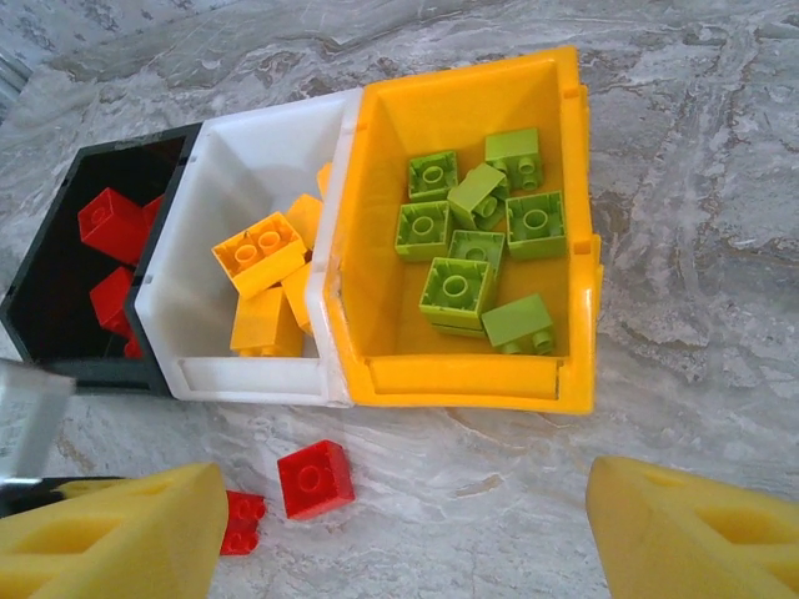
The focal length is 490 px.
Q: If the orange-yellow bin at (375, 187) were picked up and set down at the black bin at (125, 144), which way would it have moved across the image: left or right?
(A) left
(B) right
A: A
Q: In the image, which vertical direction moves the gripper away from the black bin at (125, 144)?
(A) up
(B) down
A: B
